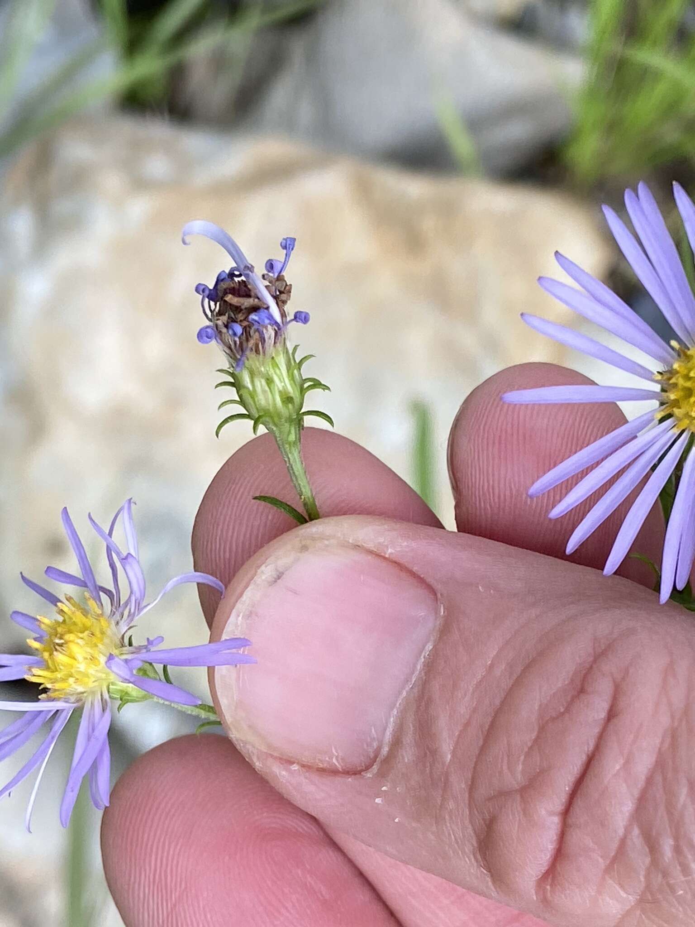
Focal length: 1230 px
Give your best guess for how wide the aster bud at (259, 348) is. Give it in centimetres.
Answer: About 0.8 centimetres
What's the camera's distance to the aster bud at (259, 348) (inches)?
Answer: About 3.8 inches
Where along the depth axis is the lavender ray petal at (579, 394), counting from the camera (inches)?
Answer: About 3.7 inches
